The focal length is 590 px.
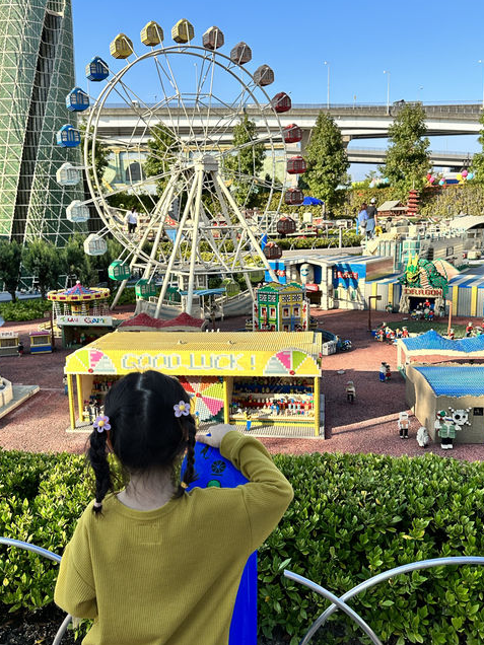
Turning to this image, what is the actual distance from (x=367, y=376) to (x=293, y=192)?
10.8 metres

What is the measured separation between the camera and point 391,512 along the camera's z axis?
15.3 feet

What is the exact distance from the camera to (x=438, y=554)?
4.60 meters

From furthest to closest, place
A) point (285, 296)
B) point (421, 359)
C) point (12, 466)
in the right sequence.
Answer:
point (285, 296) > point (421, 359) > point (12, 466)

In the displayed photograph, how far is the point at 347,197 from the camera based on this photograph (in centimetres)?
7457

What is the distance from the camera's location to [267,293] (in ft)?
79.5

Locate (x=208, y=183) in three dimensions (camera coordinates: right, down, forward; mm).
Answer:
(-1758, -7283, 30807)

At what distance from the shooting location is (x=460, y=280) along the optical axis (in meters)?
31.9

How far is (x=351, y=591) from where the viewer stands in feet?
11.3

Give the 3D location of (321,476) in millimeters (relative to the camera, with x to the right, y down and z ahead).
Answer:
(719, 1403, 5448)

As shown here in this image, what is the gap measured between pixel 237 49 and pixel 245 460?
2676 centimetres

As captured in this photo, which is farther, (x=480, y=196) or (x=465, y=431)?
(x=480, y=196)

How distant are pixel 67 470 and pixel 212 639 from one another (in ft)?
11.8

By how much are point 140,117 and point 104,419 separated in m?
24.8

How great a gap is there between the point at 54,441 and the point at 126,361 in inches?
113

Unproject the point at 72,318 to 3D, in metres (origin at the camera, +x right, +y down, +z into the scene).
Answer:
(-7.16, -0.15, 24.68)

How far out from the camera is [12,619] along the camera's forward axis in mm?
4525

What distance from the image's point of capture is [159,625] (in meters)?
2.36

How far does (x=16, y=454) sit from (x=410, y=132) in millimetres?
51433

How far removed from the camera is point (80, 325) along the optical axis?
24.6 meters

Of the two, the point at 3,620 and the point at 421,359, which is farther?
the point at 421,359

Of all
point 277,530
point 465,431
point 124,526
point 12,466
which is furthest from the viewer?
point 465,431

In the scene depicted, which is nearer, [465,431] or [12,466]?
[12,466]
